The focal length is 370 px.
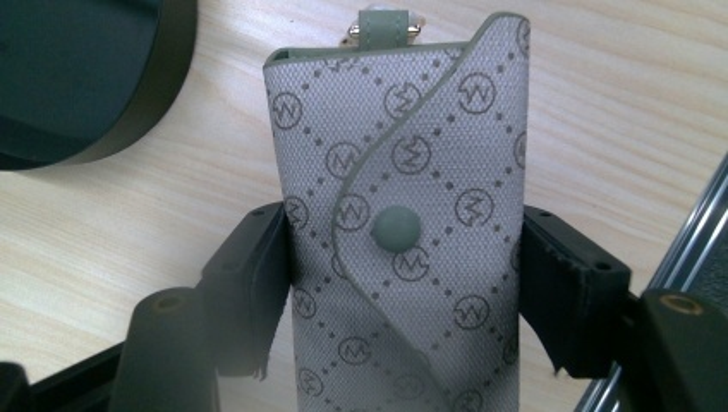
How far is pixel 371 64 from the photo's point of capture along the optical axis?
0.071 m

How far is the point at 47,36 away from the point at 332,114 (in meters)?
0.181

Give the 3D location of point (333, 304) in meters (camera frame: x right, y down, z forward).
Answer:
(-0.006, 0.022, 0.082)

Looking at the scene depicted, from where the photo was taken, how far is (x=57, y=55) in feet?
0.568

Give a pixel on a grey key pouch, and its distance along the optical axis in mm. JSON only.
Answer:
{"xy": [404, 155], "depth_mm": 73}

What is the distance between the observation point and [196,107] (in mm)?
178

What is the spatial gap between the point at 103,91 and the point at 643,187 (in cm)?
26.4

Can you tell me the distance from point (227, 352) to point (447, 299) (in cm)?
4.5

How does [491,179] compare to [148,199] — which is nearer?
[491,179]

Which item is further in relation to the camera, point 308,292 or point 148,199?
point 148,199

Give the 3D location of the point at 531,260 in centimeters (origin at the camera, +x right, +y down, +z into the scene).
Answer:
(3.7, 1.2, 8.1)

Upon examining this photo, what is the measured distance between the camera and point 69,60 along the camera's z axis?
0.174 meters

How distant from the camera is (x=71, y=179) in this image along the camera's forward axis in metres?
0.186

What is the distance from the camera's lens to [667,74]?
0.172 m

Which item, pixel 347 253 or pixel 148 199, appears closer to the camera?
pixel 347 253

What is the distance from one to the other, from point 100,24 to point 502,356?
210 mm

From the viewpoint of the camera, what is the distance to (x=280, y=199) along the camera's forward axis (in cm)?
18.6

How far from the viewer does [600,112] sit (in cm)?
17.6
